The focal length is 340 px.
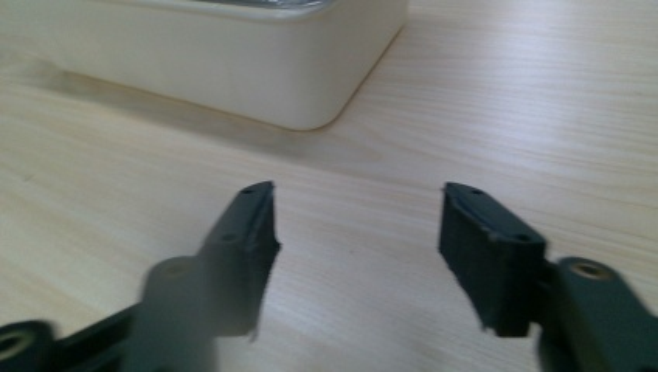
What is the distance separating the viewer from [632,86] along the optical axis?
218 millimetres

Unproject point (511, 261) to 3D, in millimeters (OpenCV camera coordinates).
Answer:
(38, 16, 70)

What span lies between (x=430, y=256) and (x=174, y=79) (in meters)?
0.196

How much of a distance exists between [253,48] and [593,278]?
0.167 meters

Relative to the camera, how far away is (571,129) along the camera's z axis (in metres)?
0.198

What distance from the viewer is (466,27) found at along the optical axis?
0.291 meters

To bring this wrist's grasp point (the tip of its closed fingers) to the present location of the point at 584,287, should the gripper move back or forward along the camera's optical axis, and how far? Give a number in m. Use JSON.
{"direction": "back", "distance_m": 0.051}

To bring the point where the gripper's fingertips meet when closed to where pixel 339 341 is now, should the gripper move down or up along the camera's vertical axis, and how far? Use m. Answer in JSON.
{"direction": "down", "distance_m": 0.055}

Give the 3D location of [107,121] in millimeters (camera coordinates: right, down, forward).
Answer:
(-162, -47, 246)

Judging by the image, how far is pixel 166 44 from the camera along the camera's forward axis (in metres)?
0.201

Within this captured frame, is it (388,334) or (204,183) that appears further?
(204,183)

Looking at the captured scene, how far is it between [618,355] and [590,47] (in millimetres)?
287

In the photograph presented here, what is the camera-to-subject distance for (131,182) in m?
0.202

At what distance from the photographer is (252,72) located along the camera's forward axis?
187mm

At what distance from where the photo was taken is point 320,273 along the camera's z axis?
5.98 inches

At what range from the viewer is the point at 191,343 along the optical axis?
0.162ft

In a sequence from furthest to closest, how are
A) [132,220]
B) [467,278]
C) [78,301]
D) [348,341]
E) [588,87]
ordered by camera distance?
[588,87]
[132,220]
[78,301]
[348,341]
[467,278]

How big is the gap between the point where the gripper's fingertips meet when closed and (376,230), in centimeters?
5.6

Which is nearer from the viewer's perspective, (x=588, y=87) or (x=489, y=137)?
(x=489, y=137)

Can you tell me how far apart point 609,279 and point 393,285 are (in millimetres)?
89

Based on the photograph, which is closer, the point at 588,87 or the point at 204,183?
the point at 204,183

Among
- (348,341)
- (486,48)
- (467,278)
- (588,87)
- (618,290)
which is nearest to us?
(618,290)

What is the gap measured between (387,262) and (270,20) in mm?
123

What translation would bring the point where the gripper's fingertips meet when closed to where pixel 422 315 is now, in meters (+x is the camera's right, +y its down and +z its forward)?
(0.029, 0.046, 0.023)

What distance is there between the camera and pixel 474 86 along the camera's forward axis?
0.767 feet

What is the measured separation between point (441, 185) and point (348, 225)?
55 millimetres

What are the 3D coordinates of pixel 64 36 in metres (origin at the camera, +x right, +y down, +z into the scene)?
(-0.194, -0.110, 0.246)
